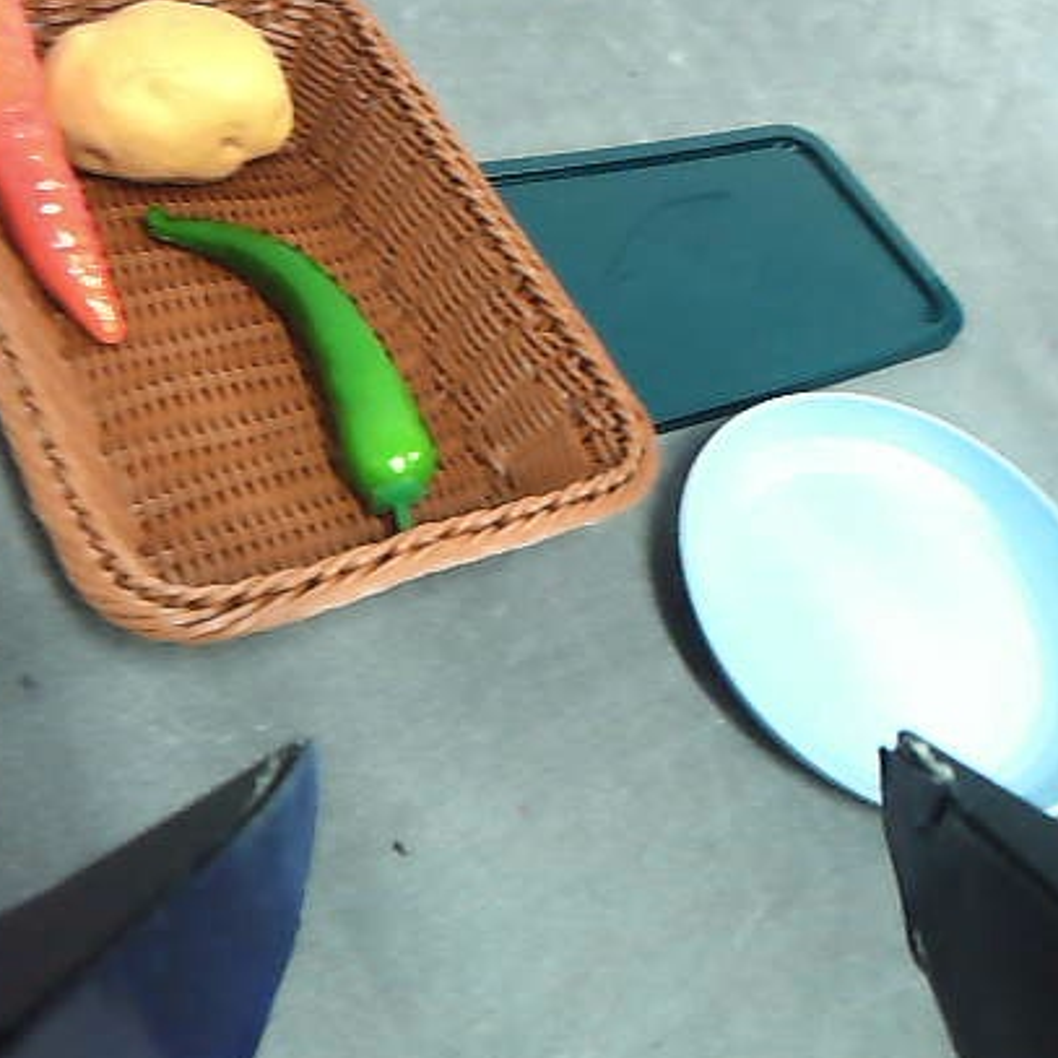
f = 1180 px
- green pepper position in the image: (321, 349)
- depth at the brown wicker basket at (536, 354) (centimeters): 43.6
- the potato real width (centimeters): 8.5
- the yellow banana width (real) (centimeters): Not in view.
